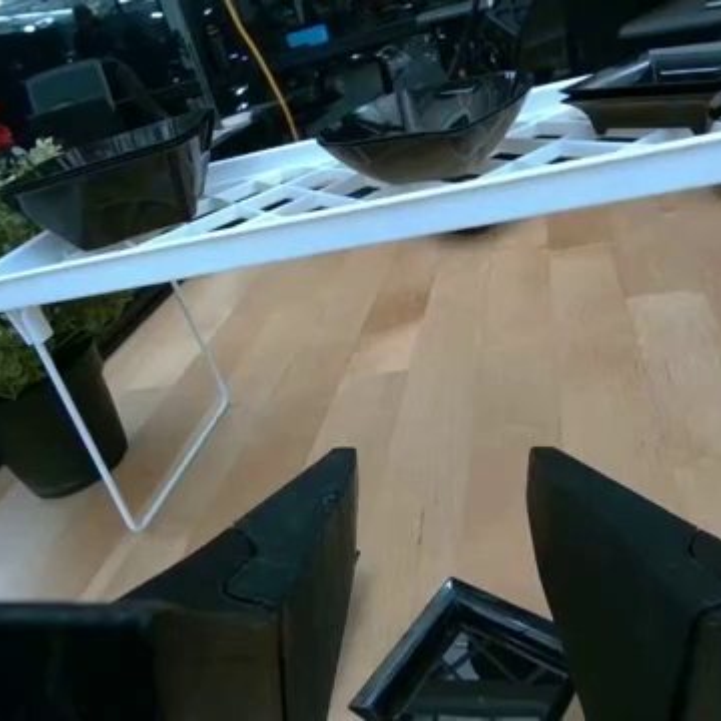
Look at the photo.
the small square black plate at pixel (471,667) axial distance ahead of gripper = 8 cm.
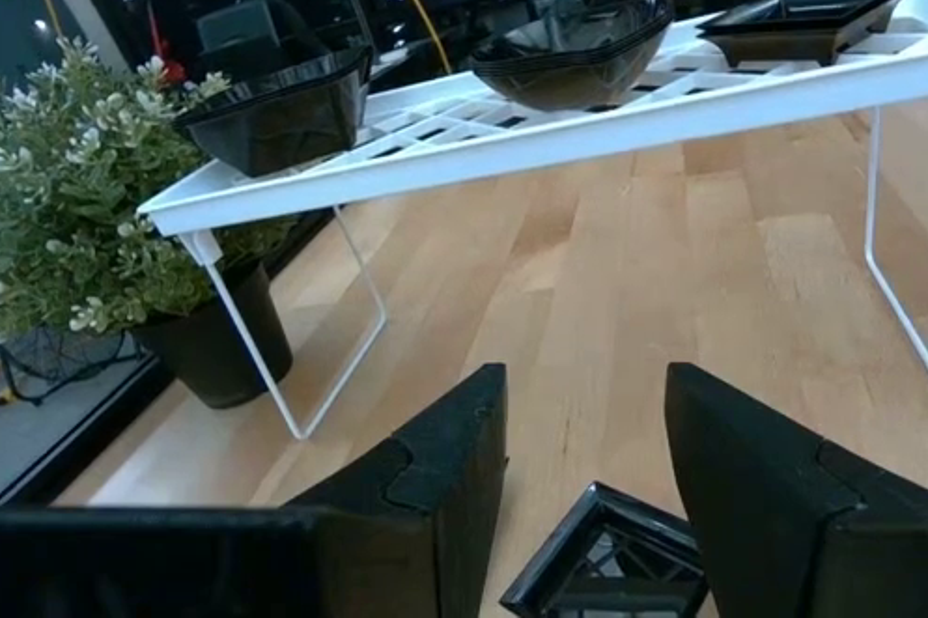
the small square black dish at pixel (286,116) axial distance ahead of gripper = 19 cm.
